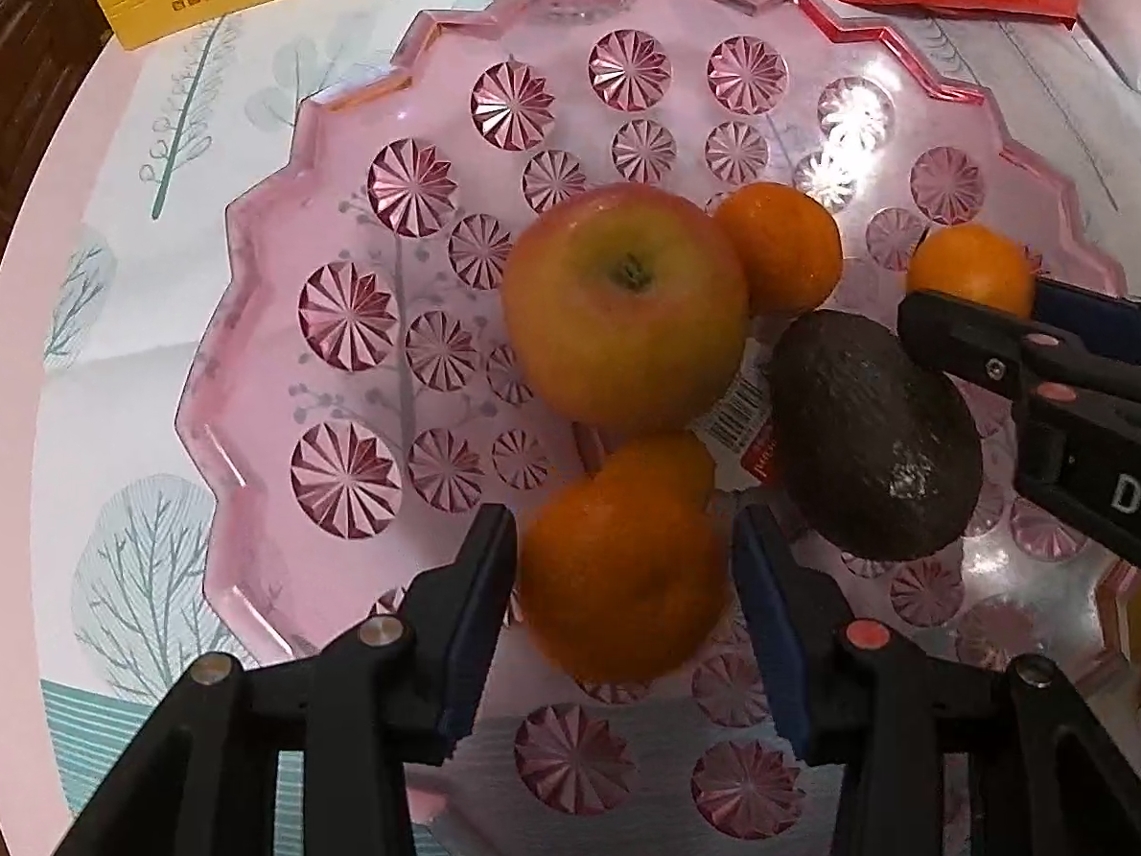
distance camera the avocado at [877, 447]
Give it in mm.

133 millimeters

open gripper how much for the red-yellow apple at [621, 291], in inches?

2.4 inches

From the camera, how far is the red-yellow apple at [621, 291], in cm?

13.5 centimeters

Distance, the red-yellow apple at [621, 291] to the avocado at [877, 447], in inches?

2.9 inches

